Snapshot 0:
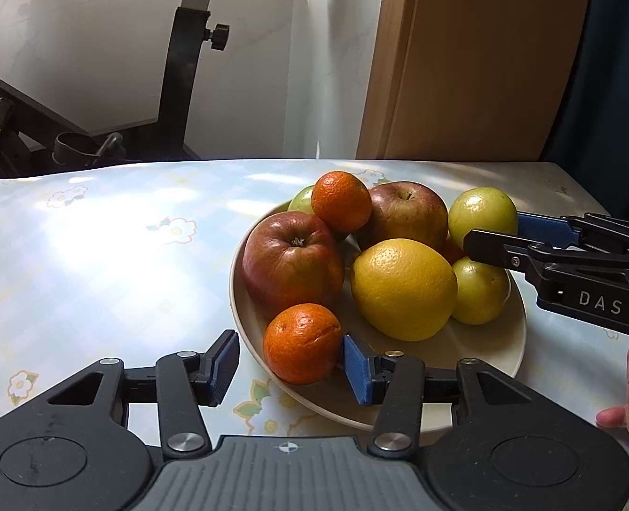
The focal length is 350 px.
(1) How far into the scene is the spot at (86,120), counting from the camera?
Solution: About 0.786m
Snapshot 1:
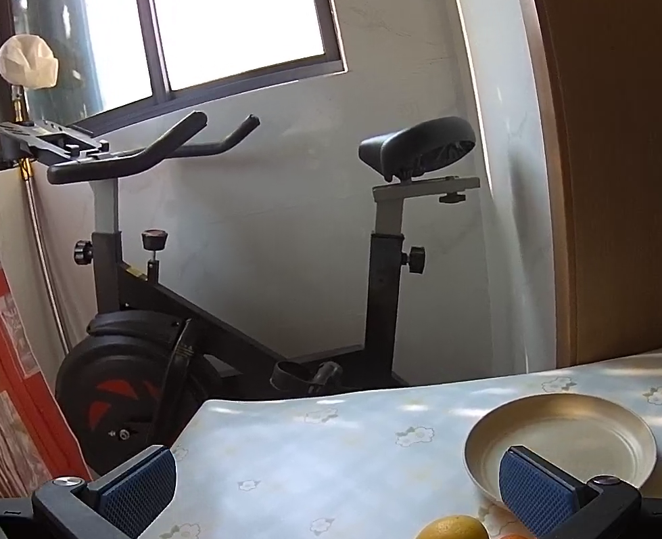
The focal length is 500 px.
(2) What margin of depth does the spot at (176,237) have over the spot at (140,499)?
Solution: About 1.177m
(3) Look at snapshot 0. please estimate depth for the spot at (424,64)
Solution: About 0.348m
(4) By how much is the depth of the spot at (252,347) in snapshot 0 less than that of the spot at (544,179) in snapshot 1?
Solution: 0.519m
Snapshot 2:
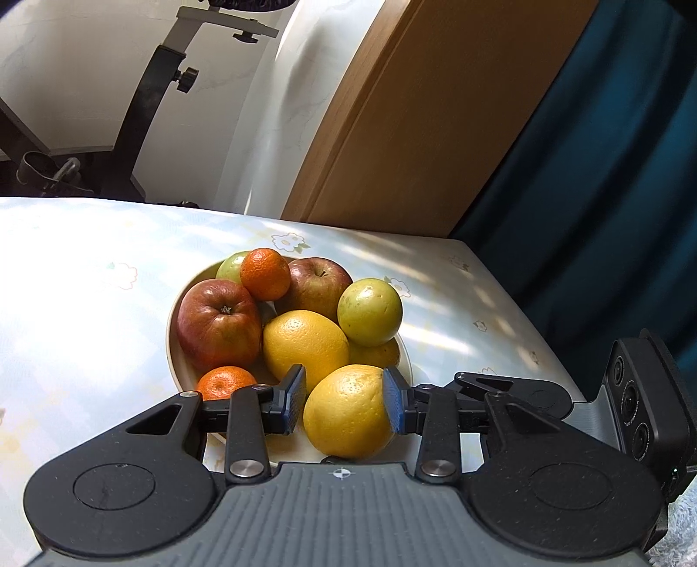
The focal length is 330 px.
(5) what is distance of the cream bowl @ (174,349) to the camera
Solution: About 0.189m
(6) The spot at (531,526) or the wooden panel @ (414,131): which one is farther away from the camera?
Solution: The wooden panel @ (414,131)
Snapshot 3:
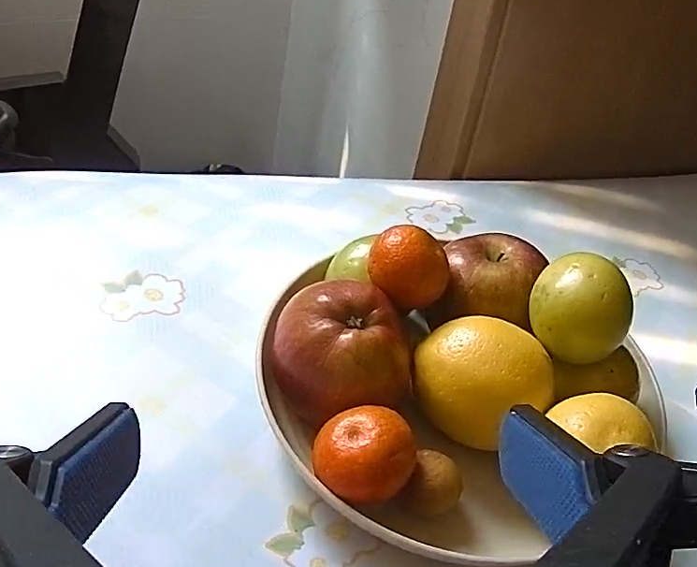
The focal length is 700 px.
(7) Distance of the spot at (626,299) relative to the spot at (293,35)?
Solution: About 0.866m
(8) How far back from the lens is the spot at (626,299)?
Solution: About 0.283m
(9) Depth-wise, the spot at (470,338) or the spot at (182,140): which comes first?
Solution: The spot at (470,338)
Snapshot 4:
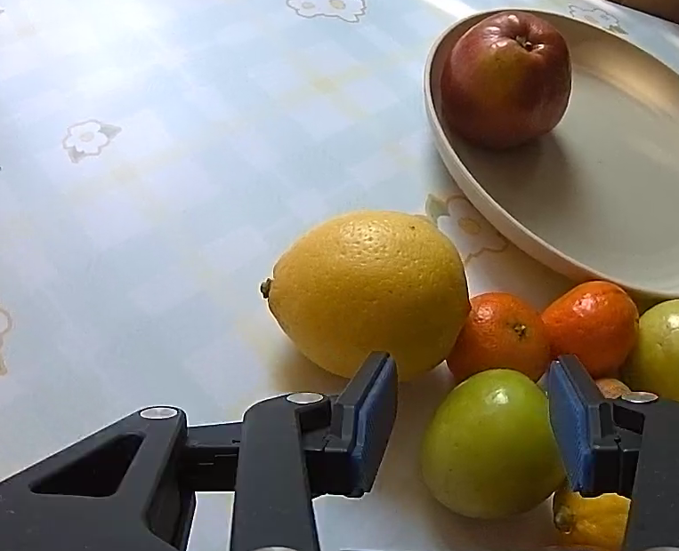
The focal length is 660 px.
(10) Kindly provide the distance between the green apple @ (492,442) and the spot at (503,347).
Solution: About 0.042m
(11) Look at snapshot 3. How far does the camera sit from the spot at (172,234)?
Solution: About 0.400m
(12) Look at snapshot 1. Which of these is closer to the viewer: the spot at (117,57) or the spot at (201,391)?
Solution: The spot at (201,391)
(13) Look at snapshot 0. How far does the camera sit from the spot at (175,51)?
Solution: About 0.525m
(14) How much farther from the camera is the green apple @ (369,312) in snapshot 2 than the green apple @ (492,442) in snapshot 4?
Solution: 0.035m
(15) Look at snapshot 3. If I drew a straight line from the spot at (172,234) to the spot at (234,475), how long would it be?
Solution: About 0.169m
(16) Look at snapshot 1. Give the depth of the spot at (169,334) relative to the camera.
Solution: About 1.021m
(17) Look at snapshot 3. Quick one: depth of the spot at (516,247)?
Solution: About 0.334m
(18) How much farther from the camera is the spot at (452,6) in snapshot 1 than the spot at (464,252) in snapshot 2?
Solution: 0.468m
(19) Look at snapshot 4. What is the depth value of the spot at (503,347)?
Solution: About 0.215m
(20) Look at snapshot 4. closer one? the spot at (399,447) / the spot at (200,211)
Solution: The spot at (399,447)
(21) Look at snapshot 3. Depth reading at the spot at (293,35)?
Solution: About 1.030m
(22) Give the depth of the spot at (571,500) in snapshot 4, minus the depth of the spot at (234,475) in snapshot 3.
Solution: -0.100m
